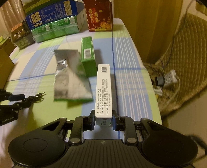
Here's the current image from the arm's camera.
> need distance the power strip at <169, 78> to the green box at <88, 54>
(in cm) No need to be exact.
Around 51 cm, point to point.
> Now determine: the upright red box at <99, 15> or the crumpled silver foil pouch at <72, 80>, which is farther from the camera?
the upright red box
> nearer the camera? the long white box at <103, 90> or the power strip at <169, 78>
the long white box
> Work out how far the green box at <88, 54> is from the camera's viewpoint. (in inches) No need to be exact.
I'd say 8 in.
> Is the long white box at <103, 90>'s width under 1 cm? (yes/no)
no
